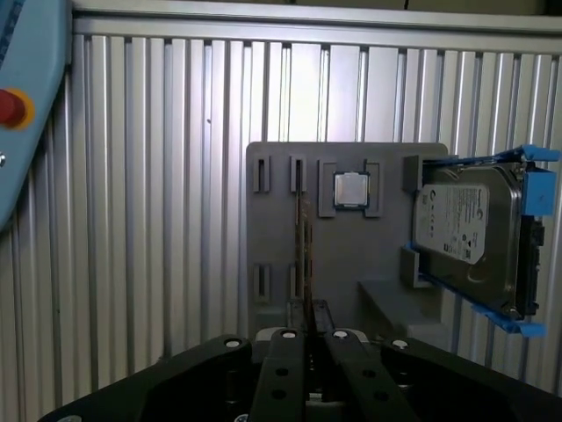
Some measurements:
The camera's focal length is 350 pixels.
would the square silver chip be more than 1.5 cm across
=> yes
